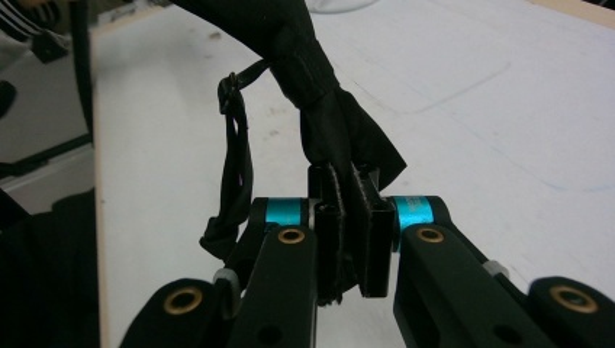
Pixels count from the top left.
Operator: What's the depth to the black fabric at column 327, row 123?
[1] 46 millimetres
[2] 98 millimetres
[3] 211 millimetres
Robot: [2] 98 millimetres
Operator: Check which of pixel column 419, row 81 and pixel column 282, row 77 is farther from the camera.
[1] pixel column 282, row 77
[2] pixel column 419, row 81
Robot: [2] pixel column 419, row 81
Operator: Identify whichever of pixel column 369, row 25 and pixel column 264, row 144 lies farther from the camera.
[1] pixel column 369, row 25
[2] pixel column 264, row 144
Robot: [1] pixel column 369, row 25
